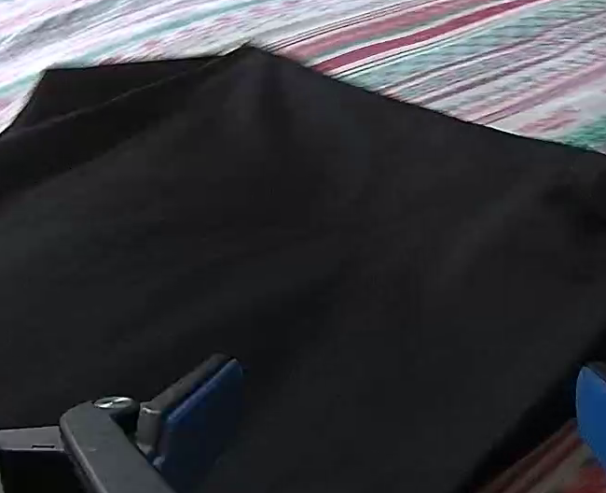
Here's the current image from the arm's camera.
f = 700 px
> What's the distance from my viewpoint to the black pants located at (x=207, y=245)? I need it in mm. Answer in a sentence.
The black pants located at (x=207, y=245) appears at a camera distance of 233 millimeters.
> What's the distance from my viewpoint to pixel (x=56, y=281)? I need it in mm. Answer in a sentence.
Pixel (x=56, y=281) appears at a camera distance of 229 millimeters.
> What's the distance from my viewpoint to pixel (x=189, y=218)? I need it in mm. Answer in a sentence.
Pixel (x=189, y=218) appears at a camera distance of 246 millimeters.
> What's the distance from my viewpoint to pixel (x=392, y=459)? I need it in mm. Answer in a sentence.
Pixel (x=392, y=459) appears at a camera distance of 170 millimeters.
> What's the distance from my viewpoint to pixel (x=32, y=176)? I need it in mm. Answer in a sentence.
Pixel (x=32, y=176) appears at a camera distance of 286 millimeters.
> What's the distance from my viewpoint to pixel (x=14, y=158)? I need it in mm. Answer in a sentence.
Pixel (x=14, y=158) appears at a camera distance of 291 millimeters.
